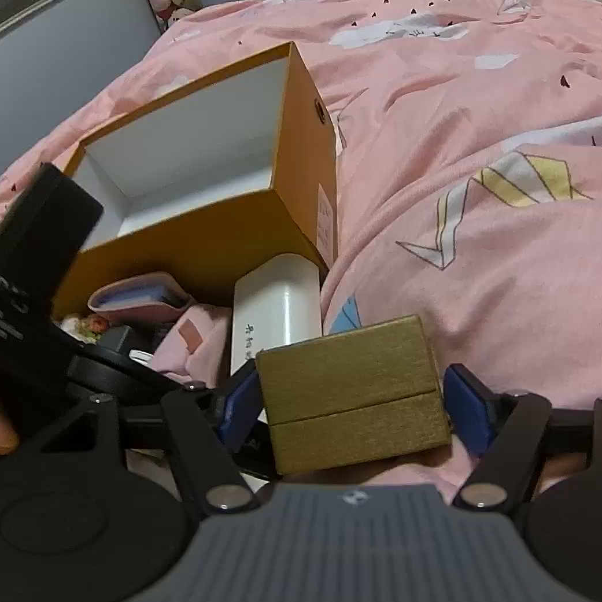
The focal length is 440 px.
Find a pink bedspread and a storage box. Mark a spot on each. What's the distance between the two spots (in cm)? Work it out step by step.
Pink bedspread: at (582, 172), depth ~ 18.7 cm
Storage box: at (353, 397), depth ~ 12.1 cm
Difference across the image ~ 13.8 cm
Depth difference = 18.7 - 12.1 = 6.6 cm
Total distance = sqrt(difference across the image**2 + depth difference**2) = sqrt(13.8**2 + 6.6**2) = 15.3 cm
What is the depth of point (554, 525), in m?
0.049
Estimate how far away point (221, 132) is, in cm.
45.2
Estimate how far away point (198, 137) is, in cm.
45.3
